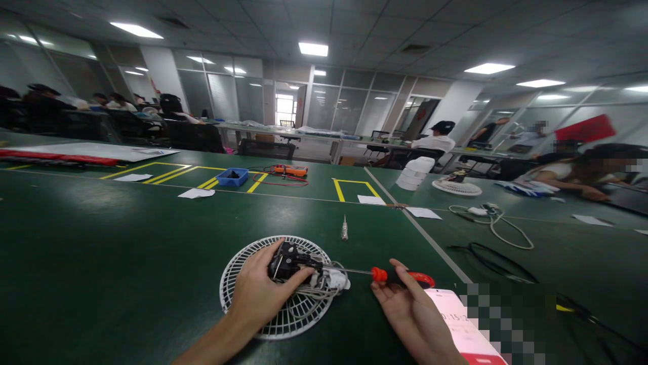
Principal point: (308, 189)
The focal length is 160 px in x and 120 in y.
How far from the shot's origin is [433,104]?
5133 mm

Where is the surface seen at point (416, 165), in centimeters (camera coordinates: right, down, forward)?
(53.9, -15.6, 79.7)

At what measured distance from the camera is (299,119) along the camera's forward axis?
6108mm

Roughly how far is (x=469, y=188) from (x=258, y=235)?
1098 mm

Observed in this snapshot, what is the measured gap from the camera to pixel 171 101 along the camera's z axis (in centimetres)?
226.5

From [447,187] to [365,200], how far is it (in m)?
0.575

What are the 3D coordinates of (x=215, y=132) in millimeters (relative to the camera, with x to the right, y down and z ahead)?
(-1188, -958, 2032)

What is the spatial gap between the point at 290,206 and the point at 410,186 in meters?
0.657

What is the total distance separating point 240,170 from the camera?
2.520 feet

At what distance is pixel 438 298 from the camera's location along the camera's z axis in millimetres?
311

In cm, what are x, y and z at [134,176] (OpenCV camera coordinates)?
(-73.4, -6.6, 67.4)

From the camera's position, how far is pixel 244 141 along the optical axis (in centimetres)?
121.9

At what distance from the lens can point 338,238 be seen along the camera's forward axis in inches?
17.92

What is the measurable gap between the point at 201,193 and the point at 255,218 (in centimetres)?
27.1

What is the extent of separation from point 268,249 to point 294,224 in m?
0.229

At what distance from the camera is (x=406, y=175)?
2.729ft

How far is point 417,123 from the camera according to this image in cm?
564.9
